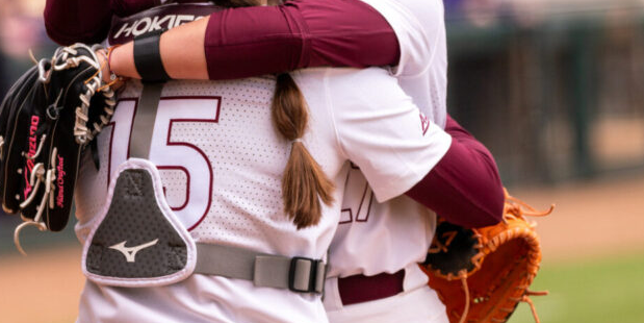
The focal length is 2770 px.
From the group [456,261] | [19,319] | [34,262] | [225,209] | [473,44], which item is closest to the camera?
[225,209]

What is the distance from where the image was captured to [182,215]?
4080 millimetres

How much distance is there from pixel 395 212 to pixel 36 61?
28.2 inches

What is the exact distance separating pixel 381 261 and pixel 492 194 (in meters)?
0.39

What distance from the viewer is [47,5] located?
4.50 metres

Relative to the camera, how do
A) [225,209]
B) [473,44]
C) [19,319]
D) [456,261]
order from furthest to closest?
[473,44]
[19,319]
[456,261]
[225,209]

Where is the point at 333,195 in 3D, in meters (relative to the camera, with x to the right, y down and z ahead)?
(0.02, 0.05, 4.27)

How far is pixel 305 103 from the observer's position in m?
4.21

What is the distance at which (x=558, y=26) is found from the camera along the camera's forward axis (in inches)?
1053

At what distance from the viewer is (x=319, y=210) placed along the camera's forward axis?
4.19m

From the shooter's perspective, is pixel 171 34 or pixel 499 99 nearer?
pixel 171 34

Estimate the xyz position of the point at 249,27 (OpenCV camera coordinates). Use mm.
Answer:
(-109, -199, 4125)

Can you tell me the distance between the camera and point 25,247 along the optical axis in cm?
1980

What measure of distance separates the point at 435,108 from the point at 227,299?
37.2 inches

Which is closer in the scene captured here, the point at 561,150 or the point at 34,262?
the point at 34,262

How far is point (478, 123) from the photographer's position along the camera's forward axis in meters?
24.8

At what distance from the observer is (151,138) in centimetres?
415

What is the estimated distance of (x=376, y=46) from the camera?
14.1 ft

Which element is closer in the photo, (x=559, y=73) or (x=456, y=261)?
(x=456, y=261)

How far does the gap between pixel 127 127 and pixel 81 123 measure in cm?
7

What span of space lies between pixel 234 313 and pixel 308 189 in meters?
0.22

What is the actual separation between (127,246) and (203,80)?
0.91 feet

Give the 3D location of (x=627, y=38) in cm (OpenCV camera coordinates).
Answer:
(309, -125, 2803)
